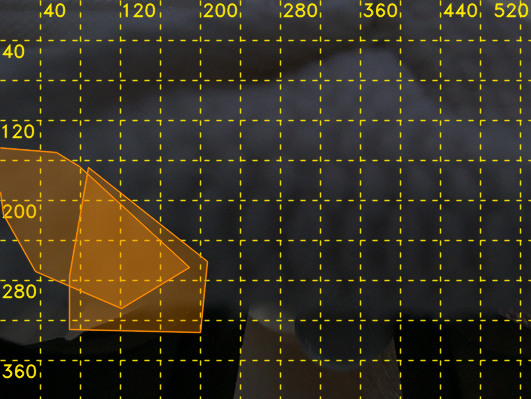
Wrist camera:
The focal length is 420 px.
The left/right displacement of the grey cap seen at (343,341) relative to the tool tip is 8 mm right.
